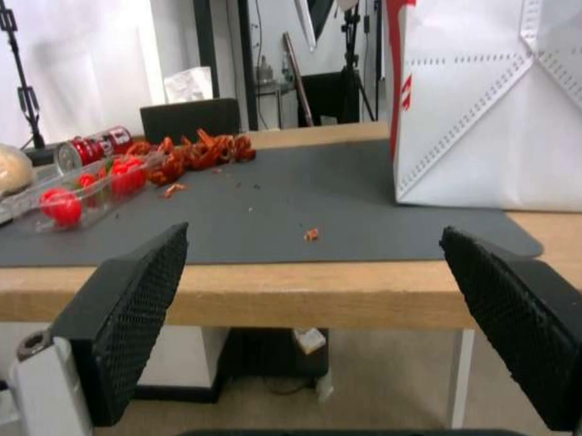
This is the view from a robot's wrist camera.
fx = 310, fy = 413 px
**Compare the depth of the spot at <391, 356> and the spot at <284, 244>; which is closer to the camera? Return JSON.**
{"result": "spot at <284, 244>"}

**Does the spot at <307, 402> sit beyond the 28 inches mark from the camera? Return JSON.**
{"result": true}

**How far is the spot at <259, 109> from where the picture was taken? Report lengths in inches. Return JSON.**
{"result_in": 73.3}

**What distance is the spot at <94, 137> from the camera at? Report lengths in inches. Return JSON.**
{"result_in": 22.1}

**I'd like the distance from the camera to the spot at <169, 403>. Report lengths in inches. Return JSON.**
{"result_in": 46.0}

